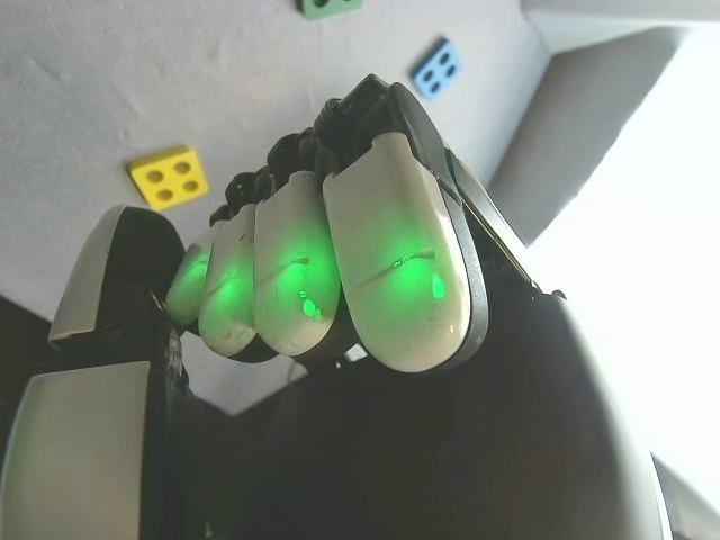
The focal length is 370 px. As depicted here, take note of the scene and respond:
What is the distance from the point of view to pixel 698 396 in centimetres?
53.3
